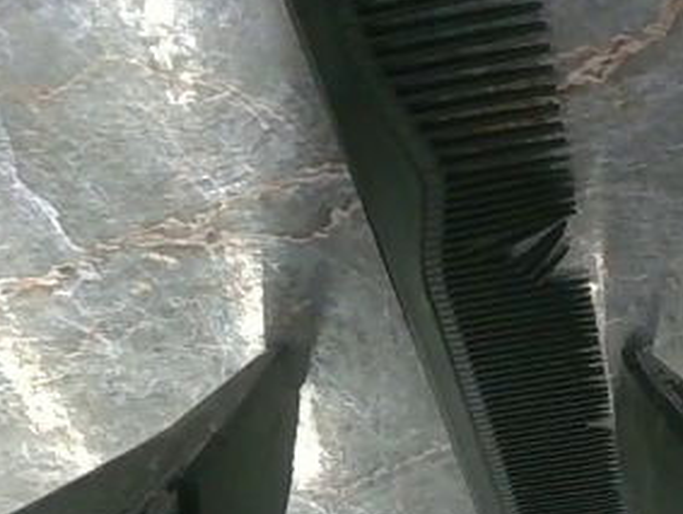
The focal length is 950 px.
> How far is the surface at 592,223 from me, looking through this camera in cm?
12.7 centimeters
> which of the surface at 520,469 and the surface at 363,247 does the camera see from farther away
the surface at 520,469
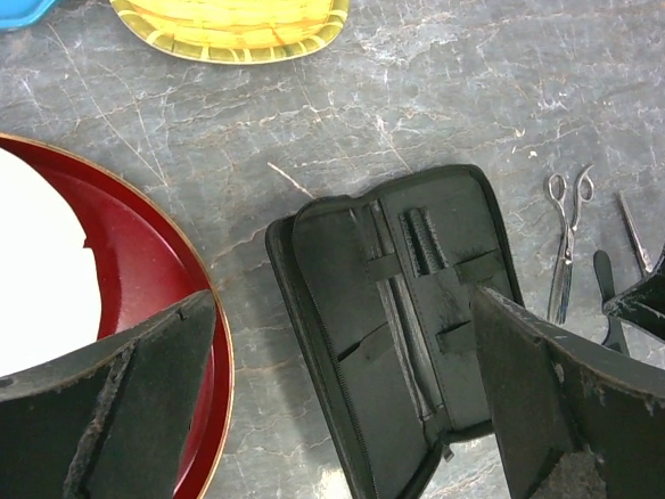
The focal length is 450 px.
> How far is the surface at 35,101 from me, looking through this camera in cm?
29.2 centimeters
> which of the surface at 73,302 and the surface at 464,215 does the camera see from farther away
the surface at 464,215
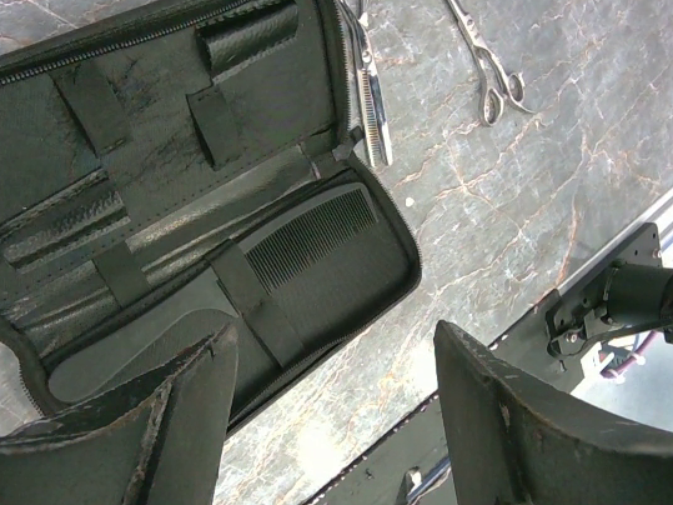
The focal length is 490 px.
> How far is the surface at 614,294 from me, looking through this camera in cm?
47.2 centimeters
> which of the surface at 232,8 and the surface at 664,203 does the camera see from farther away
the surface at 664,203
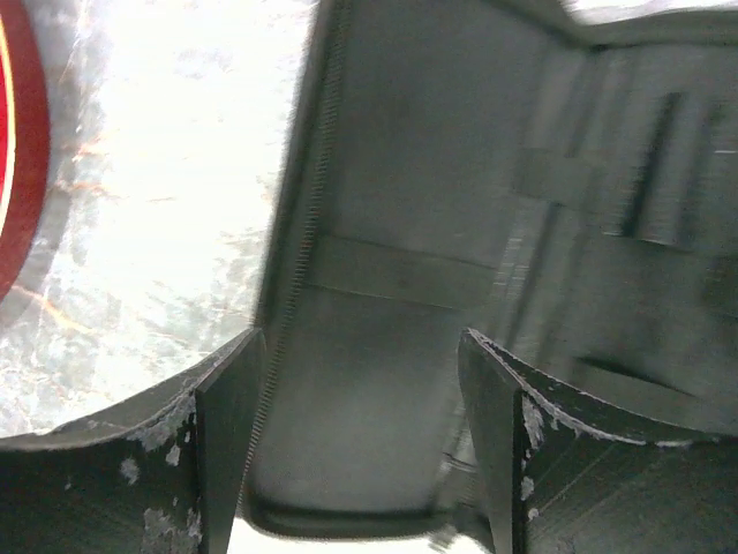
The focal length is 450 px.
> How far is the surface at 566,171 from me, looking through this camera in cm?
18.4 centimeters
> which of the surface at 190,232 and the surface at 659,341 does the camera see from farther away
the surface at 190,232
